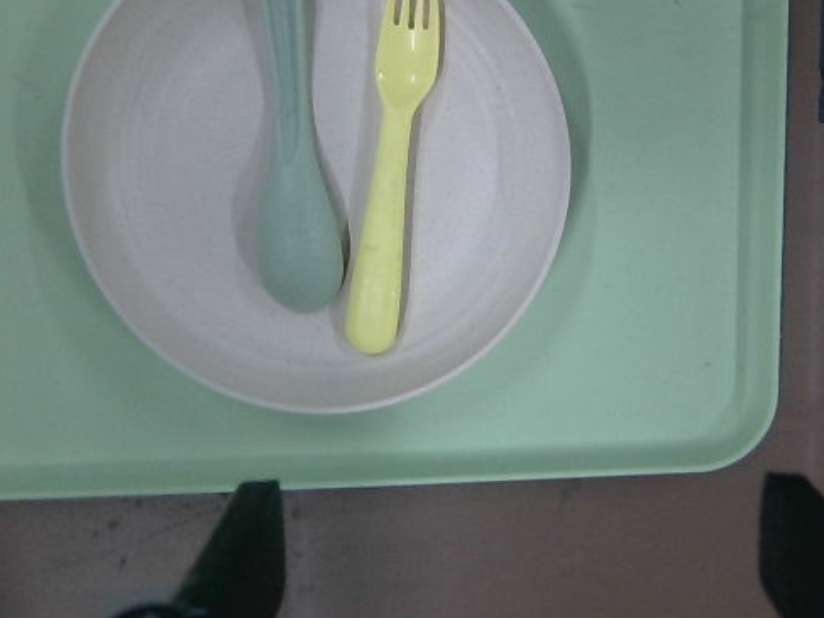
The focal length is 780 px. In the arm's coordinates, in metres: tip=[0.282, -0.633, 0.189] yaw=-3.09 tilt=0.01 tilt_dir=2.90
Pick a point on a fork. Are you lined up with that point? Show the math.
Fork: pixel (412, 26)
Going straight down, the gripper lands at: (484, 307)
Gap right in the image ~ -0.028 m
Gap up in the image ~ 0.120 m
Image right, in the arm's axes = (cos(yaw), sin(yaw)) = (cos(-3.09), sin(-3.09)) = (-0.999, -0.052)
Image up, in the arm's axes = (-sin(yaw), cos(yaw)) = (0.052, -0.999)
Move = gap right * image right + gap up * image up = -0.028 * (-0.999, -0.052) + 0.120 * (0.052, -0.999) = (0.034, -0.118) m
Target = tip + move = (0.282, -0.633) + (0.034, -0.118) = (0.316, -0.751) m
Length of the move = sqrt(0.034**2 + (-0.118)**2) = 0.123 m
Lined up (within 0.02 m)? 0.123 >= 0.02, so no
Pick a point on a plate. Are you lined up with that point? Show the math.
Plate: pixel (163, 115)
Going straight down, the gripper lands at: (484, 307)
Gap right in the image ~ -0.133 m
Gap up in the image ~ 0.085 m
Image right, in the arm's axes = (cos(yaw), sin(yaw)) = (cos(-3.09), sin(-3.09)) = (-0.999, -0.052)
Image up, in the arm's axes = (-sin(yaw), cos(yaw)) = (0.052, -0.999)
Move = gap right * image right + gap up * image up = -0.133 * (-0.999, -0.052) + 0.085 * (0.052, -0.999) = (0.137, -0.078) m
Target = tip + move = (0.282, -0.633) + (0.137, -0.078) = (0.419, -0.711) m
Length of the move = sqrt(0.137**2 + (-0.078)**2) = 0.158 m
Lined up (within 0.02 m)? 0.158 >= 0.02, so no
